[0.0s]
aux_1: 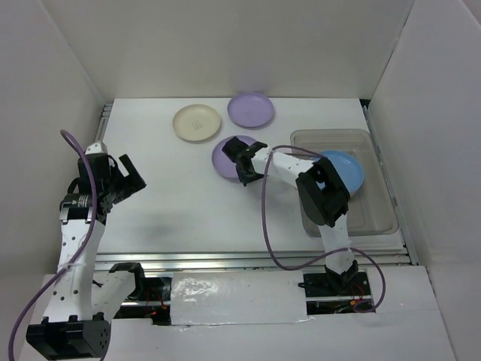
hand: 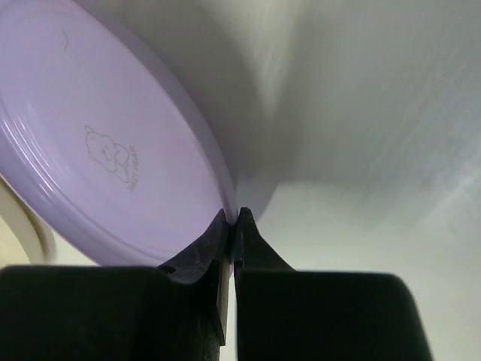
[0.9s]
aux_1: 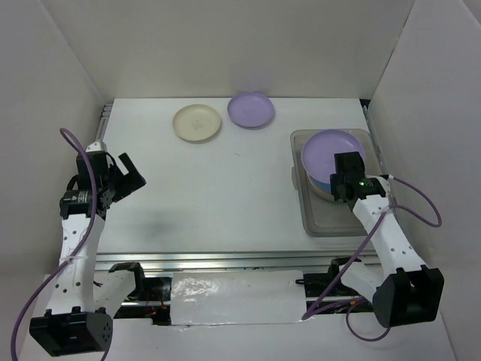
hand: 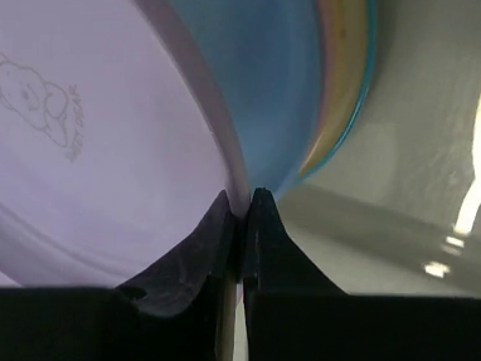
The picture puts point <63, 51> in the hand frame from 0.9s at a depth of 15 centimetres.
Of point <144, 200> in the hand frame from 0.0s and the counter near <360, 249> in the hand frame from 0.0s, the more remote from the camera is point <144, 200> in the hand frame from 0.0s.
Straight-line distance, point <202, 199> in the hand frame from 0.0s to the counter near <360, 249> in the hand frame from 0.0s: 9 centimetres.
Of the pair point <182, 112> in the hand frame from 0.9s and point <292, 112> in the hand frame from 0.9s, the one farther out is point <292, 112> in the hand frame from 0.9s.
